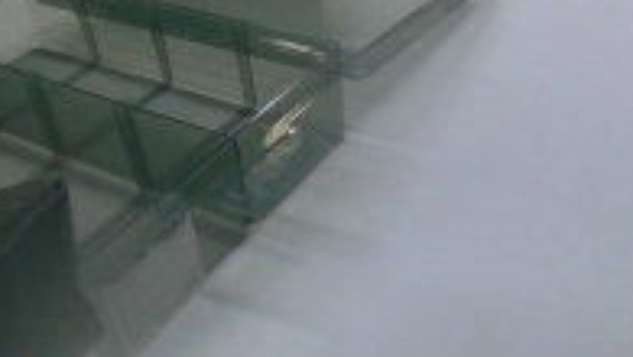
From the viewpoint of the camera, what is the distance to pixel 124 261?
188 millimetres

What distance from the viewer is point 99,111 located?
0.26m

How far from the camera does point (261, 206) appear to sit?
0.24 meters

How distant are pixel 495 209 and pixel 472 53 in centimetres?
10.8

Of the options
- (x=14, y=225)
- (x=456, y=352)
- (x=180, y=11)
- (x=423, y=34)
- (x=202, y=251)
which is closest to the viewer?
(x=14, y=225)

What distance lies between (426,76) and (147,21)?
0.13 meters

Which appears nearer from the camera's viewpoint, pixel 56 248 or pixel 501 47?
pixel 56 248

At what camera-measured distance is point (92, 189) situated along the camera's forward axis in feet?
0.88

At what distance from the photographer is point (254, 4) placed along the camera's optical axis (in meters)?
0.38

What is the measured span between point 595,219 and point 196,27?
176 mm

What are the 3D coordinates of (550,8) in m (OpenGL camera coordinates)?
(0.119, 0.086, -0.348)

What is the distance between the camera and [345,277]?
222mm

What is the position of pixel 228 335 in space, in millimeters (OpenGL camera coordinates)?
(-25, -46, -210)

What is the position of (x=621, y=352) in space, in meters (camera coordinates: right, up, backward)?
(0.084, -0.047, -0.189)

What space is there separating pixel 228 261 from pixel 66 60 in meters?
0.18

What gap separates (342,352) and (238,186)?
61 millimetres

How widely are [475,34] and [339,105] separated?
4.18 inches

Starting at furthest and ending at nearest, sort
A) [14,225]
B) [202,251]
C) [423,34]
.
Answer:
[423,34]
[202,251]
[14,225]

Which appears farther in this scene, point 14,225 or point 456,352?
point 456,352

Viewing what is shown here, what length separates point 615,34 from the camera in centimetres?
32.2

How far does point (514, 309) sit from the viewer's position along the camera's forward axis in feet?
0.67

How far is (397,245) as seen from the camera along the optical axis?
0.755ft

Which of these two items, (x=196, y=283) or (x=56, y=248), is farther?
(x=196, y=283)
